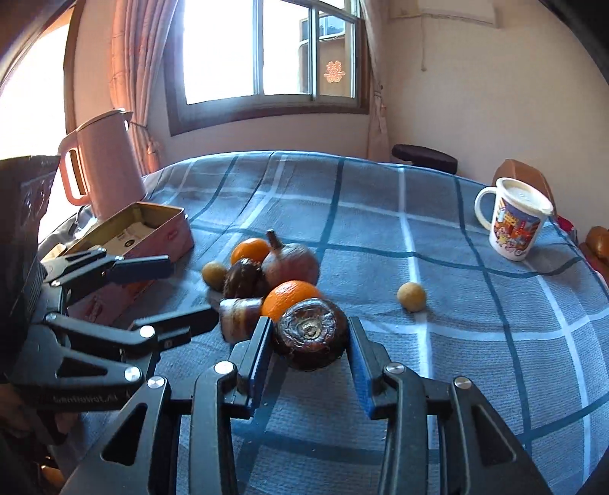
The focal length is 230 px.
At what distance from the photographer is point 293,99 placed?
1379 mm

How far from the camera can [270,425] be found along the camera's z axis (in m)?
0.117

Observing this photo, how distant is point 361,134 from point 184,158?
65.25 inches

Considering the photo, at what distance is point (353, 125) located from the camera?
1859 millimetres

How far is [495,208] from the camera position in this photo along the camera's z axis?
0.247m

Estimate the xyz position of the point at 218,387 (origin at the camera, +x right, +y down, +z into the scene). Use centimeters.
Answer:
(-3.0, 4.2, 6.6)

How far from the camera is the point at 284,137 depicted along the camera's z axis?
4.693 ft

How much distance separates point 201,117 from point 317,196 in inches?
43.34

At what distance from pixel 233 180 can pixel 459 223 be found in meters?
0.388

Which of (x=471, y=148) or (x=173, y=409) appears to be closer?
(x=173, y=409)

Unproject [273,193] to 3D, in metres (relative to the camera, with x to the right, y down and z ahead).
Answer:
(-0.053, -0.110, 0.361)

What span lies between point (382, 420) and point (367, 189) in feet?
1.049

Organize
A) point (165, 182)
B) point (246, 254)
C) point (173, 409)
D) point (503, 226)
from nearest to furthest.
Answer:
point (173, 409), point (246, 254), point (503, 226), point (165, 182)

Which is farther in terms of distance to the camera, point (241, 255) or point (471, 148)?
point (471, 148)

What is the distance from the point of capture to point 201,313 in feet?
0.390

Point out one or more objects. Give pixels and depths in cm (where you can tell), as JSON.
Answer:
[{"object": "pink kettle", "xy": [105, 160]}, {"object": "dark brown round fruit", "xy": [311, 338], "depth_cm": 10.2}]

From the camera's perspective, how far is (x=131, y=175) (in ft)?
1.165

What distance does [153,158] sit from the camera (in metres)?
0.814
